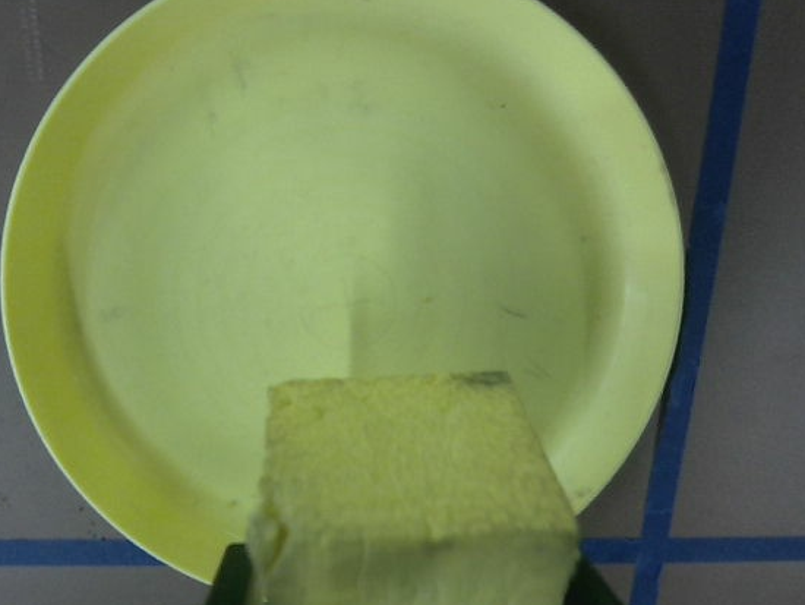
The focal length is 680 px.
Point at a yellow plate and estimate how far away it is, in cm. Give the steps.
Pixel: (306, 173)
Opposite edges: (5, 313), (671, 187)
Span in pixels = sqrt((671 - 5)**2 + (313 - 187)**2) = 678 px
Actual span ~ 18.1 cm
Depth = focal length * actual span / span in pixels = 680 * 18.1 / 678 = 18.2 cm
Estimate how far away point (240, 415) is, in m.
0.206
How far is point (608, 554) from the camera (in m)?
0.232
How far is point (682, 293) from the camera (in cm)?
19.2
